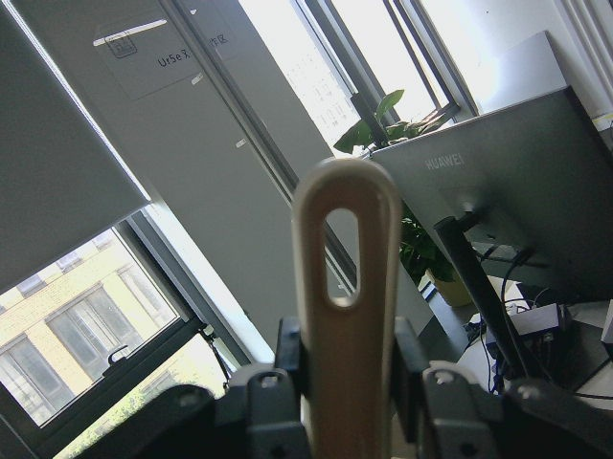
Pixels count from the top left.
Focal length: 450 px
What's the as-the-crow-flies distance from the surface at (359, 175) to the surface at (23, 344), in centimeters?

~201.1 centimeters

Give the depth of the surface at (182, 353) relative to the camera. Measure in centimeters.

That's 200.3 centimeters.

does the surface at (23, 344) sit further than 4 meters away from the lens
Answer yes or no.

No.

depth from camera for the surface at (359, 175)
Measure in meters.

Maybe 0.119 meters.

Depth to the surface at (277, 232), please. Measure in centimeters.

Depth: 195.9 centimeters.

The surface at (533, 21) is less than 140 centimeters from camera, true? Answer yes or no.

No.

